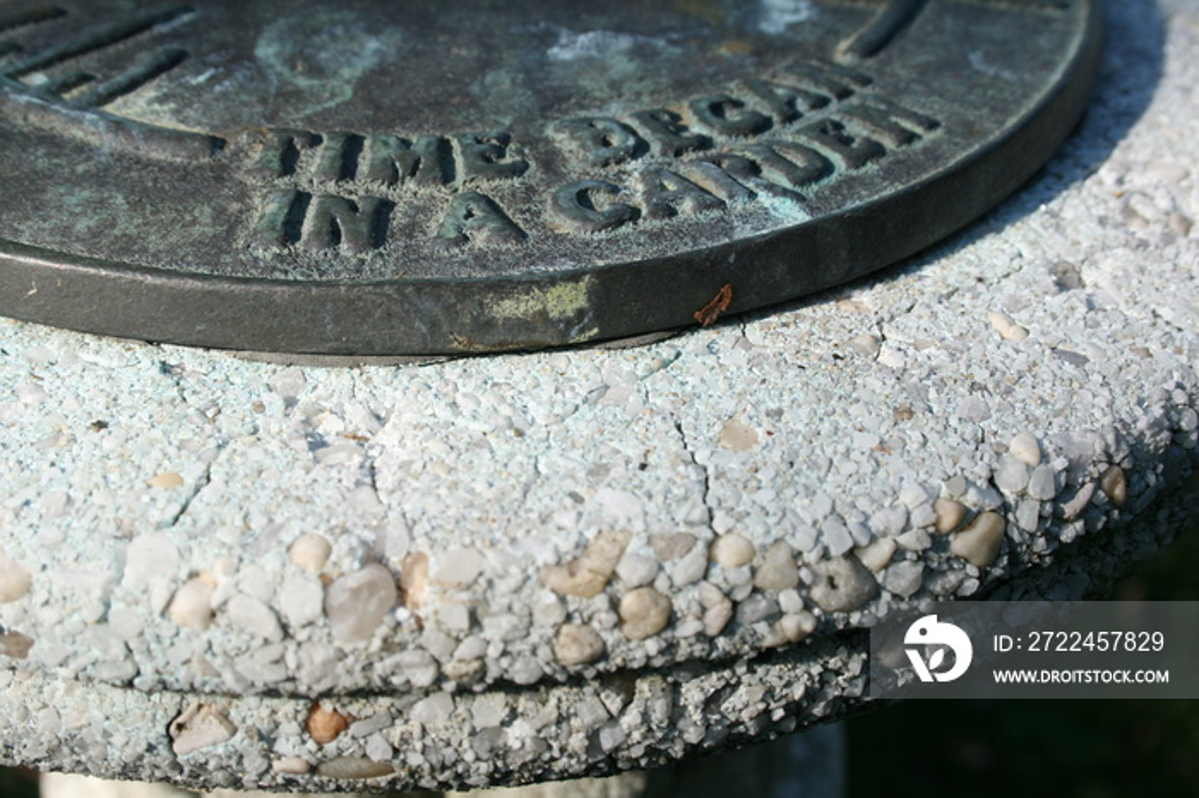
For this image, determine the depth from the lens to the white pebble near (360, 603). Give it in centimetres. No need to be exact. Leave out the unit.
31

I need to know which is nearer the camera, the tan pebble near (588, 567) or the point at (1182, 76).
tan pebble near (588, 567)

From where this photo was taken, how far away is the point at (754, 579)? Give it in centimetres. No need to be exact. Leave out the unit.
32

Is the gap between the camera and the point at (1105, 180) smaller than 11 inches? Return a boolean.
False

